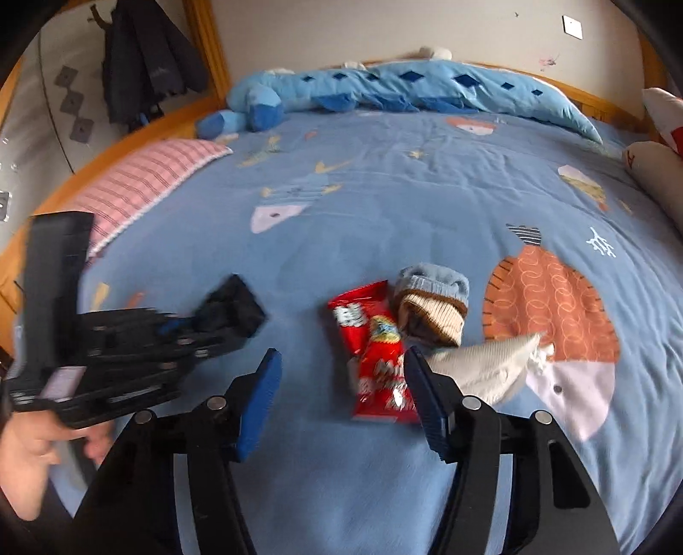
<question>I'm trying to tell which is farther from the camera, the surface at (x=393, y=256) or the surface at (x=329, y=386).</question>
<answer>the surface at (x=393, y=256)</answer>
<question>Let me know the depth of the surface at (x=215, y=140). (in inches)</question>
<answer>31.1 inches</answer>
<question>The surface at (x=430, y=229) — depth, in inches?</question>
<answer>9.9 inches</answer>
